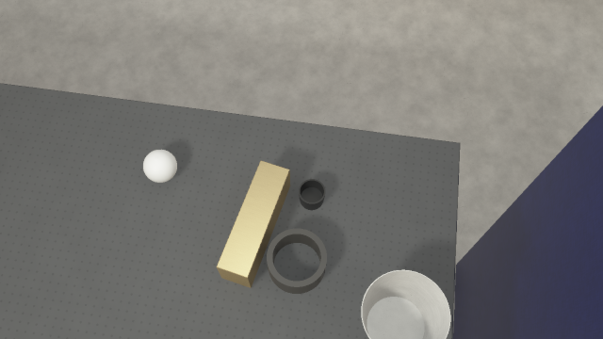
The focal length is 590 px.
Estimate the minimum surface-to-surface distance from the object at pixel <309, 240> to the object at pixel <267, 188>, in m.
0.010 m
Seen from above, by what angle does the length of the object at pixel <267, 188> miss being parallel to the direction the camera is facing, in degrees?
19°
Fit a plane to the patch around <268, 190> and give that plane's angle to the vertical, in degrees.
90°
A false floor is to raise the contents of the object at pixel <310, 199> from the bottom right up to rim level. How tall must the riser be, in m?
0.027 m
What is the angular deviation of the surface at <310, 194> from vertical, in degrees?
90°
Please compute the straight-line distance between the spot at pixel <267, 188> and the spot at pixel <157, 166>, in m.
0.190 m
